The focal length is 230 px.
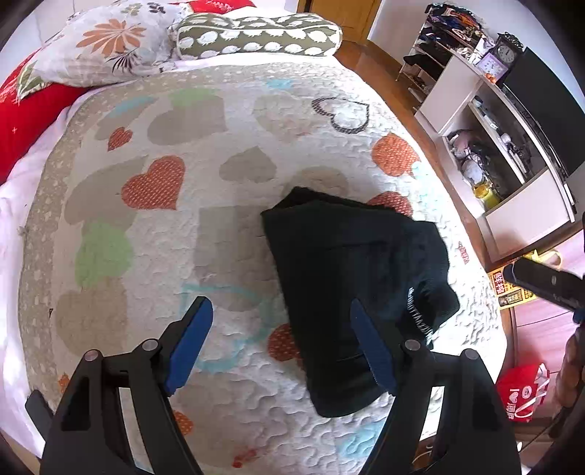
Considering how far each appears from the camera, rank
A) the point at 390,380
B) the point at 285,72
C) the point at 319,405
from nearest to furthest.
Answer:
the point at 390,380 < the point at 319,405 < the point at 285,72

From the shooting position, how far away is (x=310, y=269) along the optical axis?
0.183 m

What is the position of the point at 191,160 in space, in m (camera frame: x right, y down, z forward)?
(-0.118, -0.103, 0.268)

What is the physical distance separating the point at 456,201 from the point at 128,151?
1.493m

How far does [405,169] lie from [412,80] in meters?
1.983

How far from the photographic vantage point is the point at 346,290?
0.171 m

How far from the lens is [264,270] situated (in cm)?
22.6

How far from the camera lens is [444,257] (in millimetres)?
200

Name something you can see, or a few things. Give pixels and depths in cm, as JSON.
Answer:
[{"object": "folded pants", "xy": [347, 277], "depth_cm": 17.4}, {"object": "heart-patterned quilted bedspread", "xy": [153, 234], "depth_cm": 22.4}]

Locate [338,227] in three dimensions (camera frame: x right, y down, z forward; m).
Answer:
(0.049, -0.009, 0.189)

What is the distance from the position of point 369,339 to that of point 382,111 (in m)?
0.436

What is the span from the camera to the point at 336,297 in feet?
0.559

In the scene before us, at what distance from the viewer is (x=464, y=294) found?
0.808ft

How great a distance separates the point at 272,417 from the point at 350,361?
0.102 meters

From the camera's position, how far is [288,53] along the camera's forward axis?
0.412m

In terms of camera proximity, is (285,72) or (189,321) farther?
(285,72)

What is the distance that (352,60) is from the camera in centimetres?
160.2

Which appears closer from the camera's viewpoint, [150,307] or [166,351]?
[166,351]
